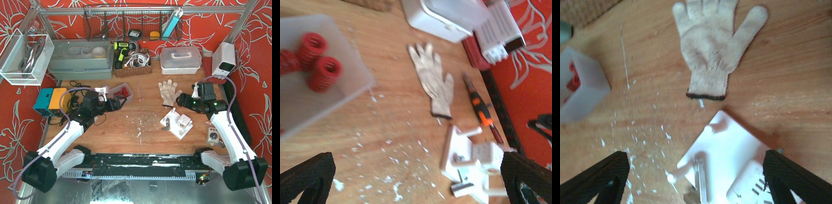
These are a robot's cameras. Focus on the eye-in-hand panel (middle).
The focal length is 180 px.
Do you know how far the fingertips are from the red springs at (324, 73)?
I'd put it at 171 millimetres.
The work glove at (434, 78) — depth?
Somewhere near 460 millimetres.
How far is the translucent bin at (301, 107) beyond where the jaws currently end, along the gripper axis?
126 millimetres ahead.
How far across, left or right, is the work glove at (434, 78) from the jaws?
Should be 44 millimetres to the right.
